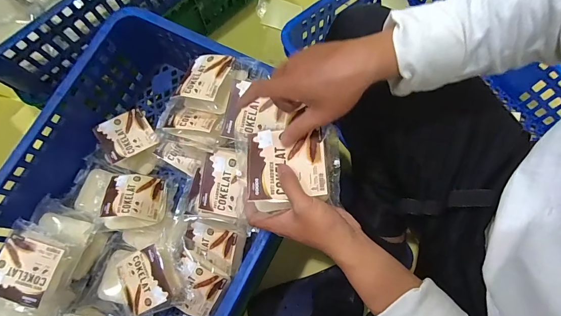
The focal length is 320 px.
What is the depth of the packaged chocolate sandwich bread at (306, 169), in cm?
37.7
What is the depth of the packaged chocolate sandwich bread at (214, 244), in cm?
54.3
